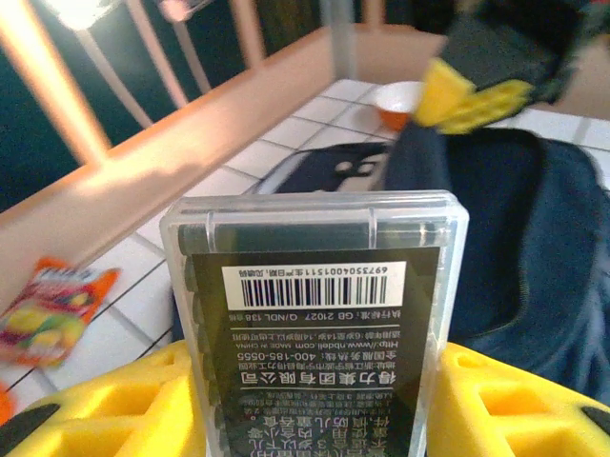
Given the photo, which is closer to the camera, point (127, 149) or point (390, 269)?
point (390, 269)

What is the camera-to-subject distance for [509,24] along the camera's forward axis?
227 mm

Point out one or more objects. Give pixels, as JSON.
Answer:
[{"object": "clear plastic case", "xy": [315, 315]}]

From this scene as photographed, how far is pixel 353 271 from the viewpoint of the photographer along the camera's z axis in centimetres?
7.0

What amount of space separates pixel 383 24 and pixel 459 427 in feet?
2.926

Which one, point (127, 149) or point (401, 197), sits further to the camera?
point (127, 149)

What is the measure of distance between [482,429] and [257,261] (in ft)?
0.155

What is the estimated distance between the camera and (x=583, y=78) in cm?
64.2

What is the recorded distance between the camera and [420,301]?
0.072 meters

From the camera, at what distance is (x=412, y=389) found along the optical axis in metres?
0.081

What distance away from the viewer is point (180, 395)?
7.4 cm

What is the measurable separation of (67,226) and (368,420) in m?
0.583

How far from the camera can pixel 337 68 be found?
0.914 metres

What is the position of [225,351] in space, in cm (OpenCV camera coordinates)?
(-1.6, 2.5, 7.8)

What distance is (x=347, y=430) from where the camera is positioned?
0.284 feet

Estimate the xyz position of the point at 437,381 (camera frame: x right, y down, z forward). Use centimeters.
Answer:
(3.0, 3.4, 8.4)

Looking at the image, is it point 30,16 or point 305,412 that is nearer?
point 305,412

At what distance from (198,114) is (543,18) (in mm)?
556
